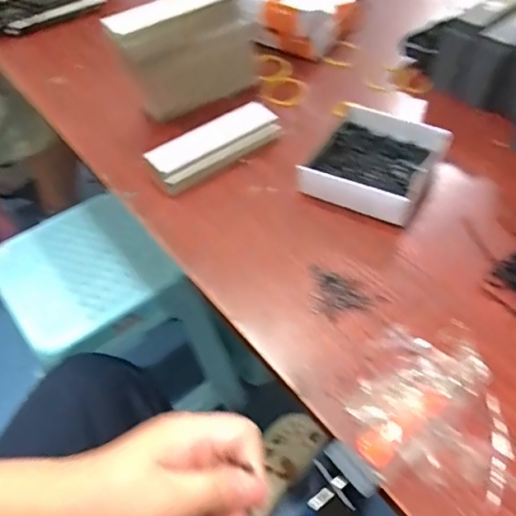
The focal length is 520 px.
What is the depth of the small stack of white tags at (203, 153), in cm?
48.2
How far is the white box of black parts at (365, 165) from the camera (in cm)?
46.0
